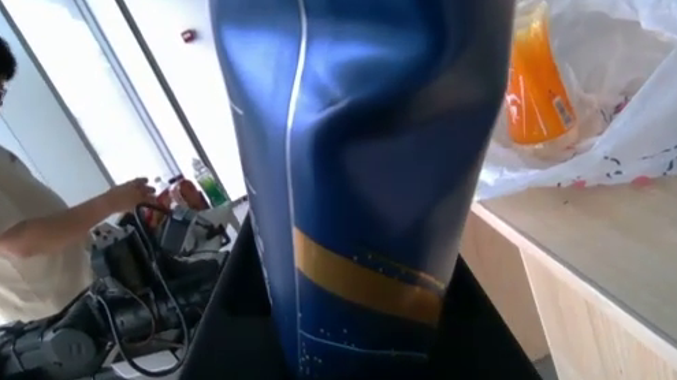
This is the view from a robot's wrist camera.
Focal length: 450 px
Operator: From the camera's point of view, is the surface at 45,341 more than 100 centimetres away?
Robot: nope
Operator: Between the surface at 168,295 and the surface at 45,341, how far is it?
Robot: 14.1 centimetres
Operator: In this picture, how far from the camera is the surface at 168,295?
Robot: 43.9 centimetres
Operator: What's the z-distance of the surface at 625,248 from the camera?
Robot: 34.5 centimetres
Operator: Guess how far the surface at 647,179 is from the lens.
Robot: 39.9 centimetres
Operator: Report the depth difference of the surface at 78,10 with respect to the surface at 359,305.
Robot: 303.1 centimetres
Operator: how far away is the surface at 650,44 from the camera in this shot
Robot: 50.7 centimetres
